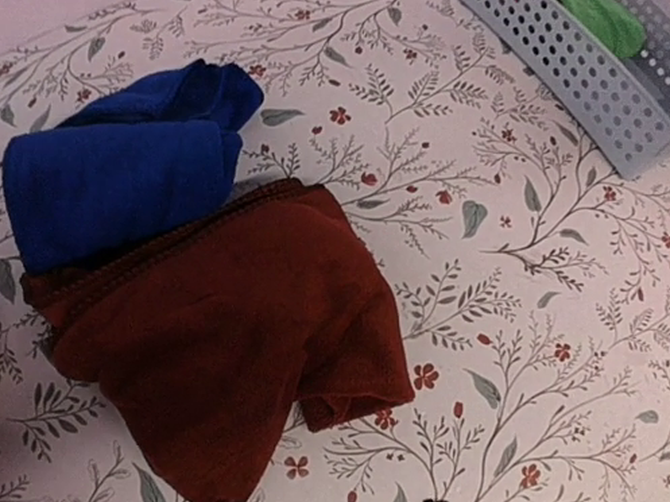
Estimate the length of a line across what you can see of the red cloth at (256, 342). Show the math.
Real span ≈ 15.2 cm
Edges: (109, 398), (392, 292)
Span in the image = √((392 - 109)² + (398 - 292)²) = 302 px
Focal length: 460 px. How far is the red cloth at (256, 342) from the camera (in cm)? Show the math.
Depth = focal length · real span / span in the image = 460 · 15.2 / 302 = 23.2 cm
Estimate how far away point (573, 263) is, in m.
0.31
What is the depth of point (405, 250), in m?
0.30
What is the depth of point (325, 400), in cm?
23.6
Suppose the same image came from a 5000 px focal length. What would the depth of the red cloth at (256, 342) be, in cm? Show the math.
Depth = focal length · real span / span in the image = 5000 · 15.2 / 302 = 251.7 cm
